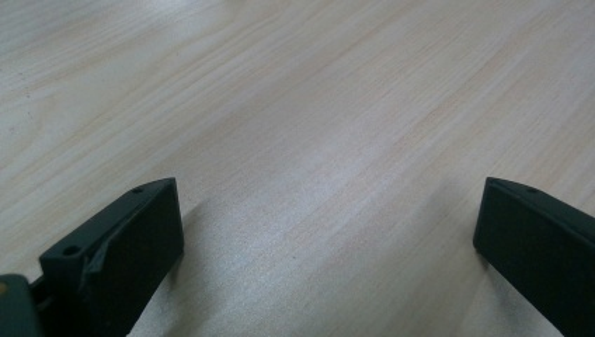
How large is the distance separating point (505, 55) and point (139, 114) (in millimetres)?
163

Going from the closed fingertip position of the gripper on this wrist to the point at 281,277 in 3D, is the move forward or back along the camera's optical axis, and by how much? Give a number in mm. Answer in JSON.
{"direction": "back", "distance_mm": 18}

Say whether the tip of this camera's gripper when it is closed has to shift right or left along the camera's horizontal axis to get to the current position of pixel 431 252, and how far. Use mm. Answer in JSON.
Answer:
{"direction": "right", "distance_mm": 34}

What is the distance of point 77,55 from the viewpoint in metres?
0.138

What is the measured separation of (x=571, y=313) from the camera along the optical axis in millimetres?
62

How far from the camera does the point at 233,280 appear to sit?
0.095 metres

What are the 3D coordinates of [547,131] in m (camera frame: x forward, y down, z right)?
(0.120, -0.015, 0.099)

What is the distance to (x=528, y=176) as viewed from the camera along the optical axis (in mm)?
111

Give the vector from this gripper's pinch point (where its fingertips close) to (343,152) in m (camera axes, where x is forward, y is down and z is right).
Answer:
(0.002, -0.014, 0.008)

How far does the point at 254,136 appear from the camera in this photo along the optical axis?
11.8 centimetres

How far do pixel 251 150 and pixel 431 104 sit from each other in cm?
7.6

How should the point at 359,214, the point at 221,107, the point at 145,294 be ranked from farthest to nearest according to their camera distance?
the point at 221,107
the point at 359,214
the point at 145,294

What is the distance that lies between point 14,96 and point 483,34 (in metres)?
0.212

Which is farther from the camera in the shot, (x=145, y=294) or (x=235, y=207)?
(x=235, y=207)

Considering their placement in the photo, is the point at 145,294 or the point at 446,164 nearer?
the point at 145,294

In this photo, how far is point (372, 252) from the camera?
99 mm

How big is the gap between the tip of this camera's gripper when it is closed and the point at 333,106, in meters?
0.036

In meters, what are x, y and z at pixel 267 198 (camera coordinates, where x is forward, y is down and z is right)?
(0.107, 0.010, -0.011)

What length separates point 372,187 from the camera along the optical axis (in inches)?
4.29

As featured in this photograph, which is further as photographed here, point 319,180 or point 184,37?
point 184,37

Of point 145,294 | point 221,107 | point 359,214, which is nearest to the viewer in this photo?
point 145,294

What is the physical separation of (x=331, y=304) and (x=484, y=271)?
1.96 inches

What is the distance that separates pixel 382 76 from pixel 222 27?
0.080m

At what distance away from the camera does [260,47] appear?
14.1cm

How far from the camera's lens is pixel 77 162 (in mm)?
114

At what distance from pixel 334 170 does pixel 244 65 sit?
6.4 cm

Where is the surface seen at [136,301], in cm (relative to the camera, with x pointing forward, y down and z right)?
(6.6, 2.9, -3.5)
